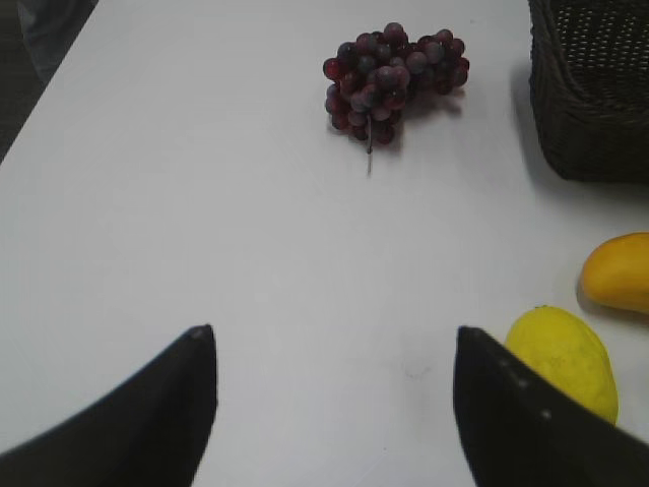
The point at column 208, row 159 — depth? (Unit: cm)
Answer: I'd say 47 cm.
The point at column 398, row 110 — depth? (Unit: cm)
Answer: I'd say 48 cm.
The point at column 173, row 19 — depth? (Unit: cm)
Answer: I'd say 61 cm.
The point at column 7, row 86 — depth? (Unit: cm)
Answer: I'd say 178 cm.
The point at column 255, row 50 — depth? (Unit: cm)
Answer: I'd say 57 cm.
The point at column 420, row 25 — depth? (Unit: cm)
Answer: I'd say 59 cm.
